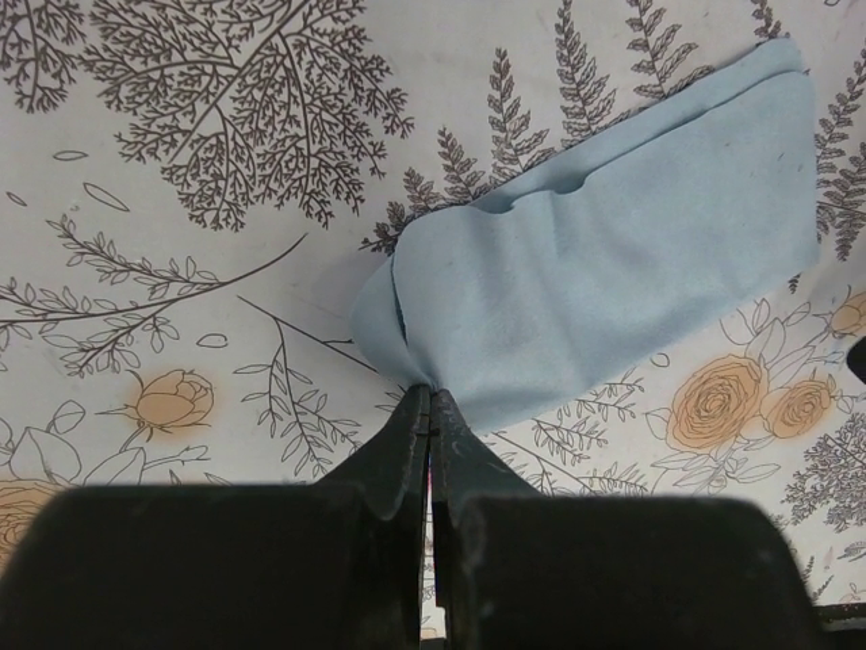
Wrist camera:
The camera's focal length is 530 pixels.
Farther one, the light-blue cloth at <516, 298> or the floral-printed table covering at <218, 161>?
the light-blue cloth
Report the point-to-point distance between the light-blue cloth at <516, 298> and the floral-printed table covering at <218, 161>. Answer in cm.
about 8.0 centimeters
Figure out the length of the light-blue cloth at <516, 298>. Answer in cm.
about 13.8 centimeters
